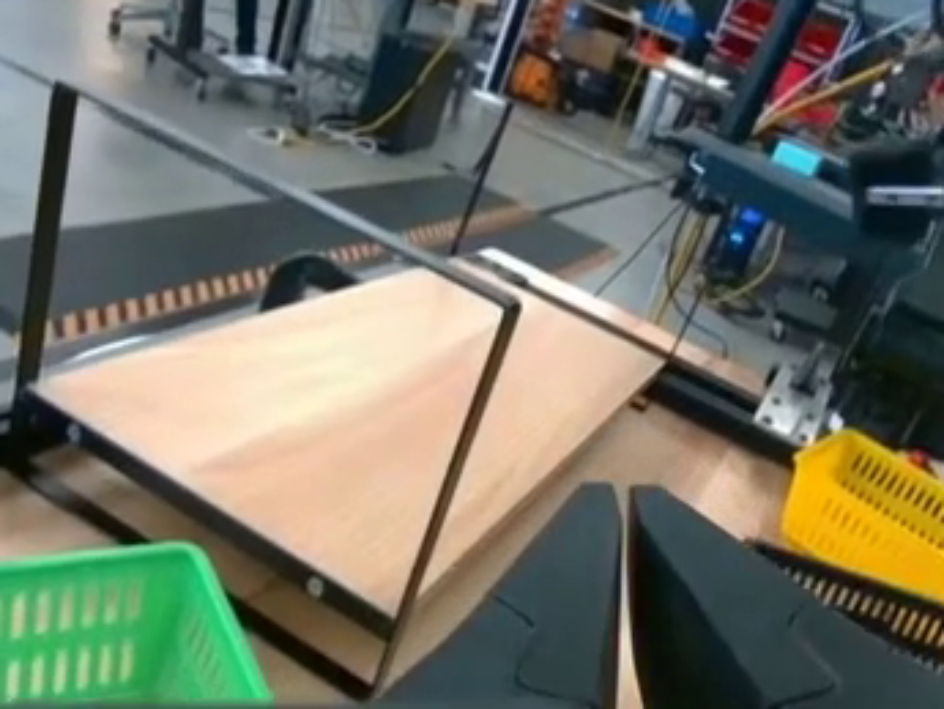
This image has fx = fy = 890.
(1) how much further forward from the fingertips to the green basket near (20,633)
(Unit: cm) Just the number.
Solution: 14.2
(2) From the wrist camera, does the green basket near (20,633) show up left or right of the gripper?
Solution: left
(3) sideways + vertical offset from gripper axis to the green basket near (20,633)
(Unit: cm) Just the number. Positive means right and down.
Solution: -18.1, 12.4
